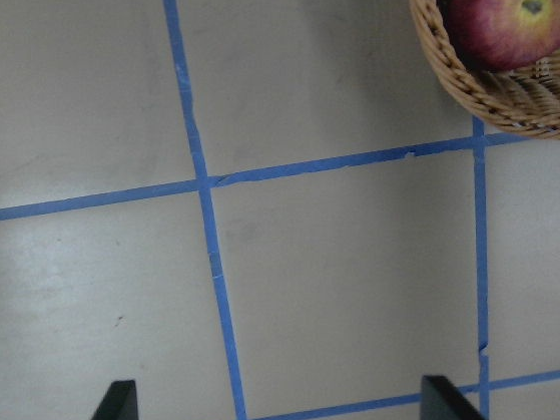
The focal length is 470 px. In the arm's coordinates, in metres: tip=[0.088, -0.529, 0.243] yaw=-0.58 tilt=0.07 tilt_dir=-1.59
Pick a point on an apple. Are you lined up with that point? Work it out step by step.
Apple: pixel (501, 22)
Where the gripper would land: (244, 238)
Gap right in the image: about 0.167 m
Gap up in the image: about 0.156 m
Image right, in the arm's axes = (cos(yaw), sin(yaw)) = (cos(-0.58), sin(-0.58)) = (0.836, -0.548)
Image up, in the arm's axes = (-sin(yaw), cos(yaw)) = (0.548, 0.836)
Move = gap right * image right + gap up * image up = 0.167 * (0.836, -0.548) + 0.156 * (0.548, 0.836) = (0.225, 0.039) m
New position = tip + move = (0.088, -0.529) + (0.225, 0.039) = (0.313, -0.490) m
Distance to move = sqrt(0.225^2 + 0.039^2) = 0.228 m
Lined up (within 0.02 m)? 0.228 >= 0.02, so no
